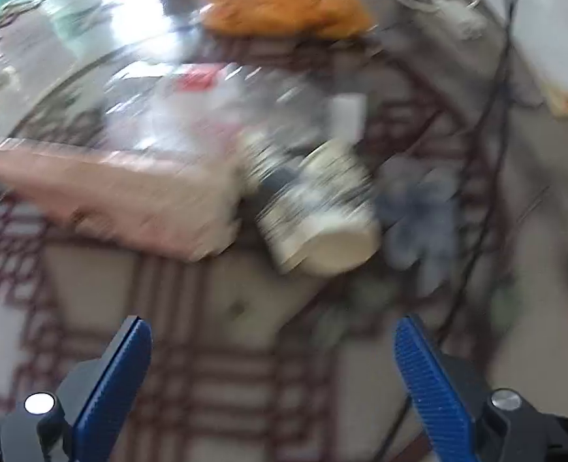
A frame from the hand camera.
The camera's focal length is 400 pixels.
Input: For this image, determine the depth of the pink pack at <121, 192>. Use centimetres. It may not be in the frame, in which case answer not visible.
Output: approximately 21.0 centimetres
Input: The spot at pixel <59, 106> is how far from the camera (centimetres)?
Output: approximately 32.9 centimetres
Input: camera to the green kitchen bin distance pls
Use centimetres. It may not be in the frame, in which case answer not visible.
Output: not visible
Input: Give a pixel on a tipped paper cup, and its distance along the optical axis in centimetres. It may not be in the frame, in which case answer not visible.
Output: <322, 212>, 19.2 centimetres
